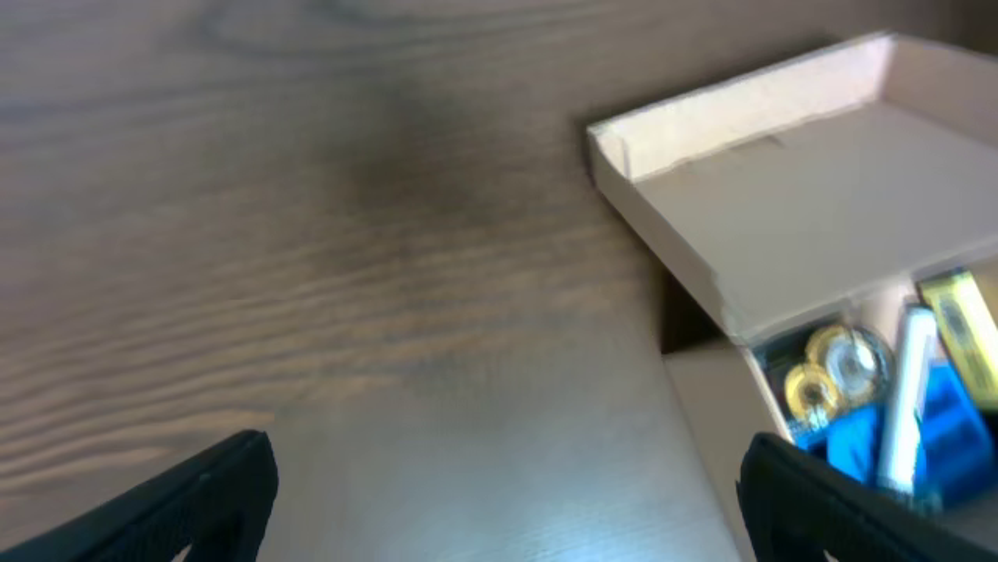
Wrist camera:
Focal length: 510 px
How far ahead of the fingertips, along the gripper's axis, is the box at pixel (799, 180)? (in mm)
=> Roughly 194 mm ahead of the tips.
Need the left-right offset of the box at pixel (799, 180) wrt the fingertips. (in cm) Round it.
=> Approximately 16 cm to the right.
